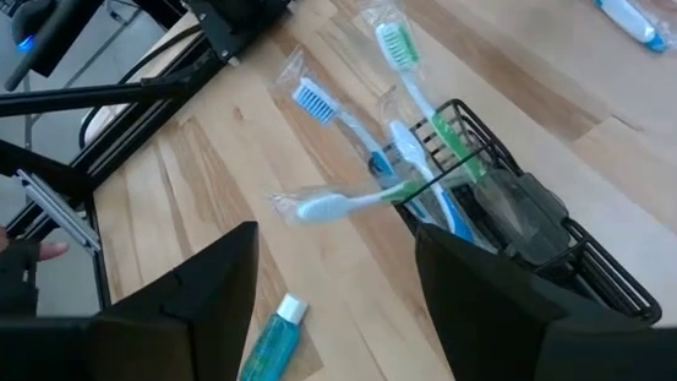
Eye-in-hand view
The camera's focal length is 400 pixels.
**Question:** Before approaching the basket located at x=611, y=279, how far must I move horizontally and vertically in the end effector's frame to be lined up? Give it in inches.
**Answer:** 6.0 right; 2.8 down

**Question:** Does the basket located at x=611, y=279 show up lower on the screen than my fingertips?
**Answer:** yes

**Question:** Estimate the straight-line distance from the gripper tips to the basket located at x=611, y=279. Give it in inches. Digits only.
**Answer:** 7.3

